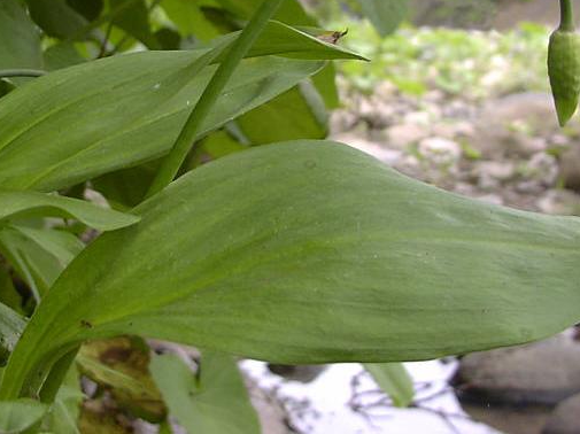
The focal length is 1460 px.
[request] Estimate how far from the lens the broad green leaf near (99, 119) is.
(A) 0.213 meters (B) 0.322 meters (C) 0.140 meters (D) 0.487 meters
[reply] (D)
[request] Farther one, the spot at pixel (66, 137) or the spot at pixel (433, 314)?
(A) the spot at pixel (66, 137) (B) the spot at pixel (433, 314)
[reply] (A)
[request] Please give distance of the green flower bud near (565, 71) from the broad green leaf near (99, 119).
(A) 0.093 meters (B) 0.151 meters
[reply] (B)
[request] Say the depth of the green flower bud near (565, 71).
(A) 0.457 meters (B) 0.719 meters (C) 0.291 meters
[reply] (A)
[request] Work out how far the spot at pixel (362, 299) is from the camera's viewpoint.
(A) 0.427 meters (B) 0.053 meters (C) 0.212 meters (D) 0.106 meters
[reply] (A)
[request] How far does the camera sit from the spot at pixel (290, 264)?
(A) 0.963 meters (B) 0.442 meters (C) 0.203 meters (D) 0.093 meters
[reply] (B)
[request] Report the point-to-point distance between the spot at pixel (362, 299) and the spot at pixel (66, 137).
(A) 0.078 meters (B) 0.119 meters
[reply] (B)
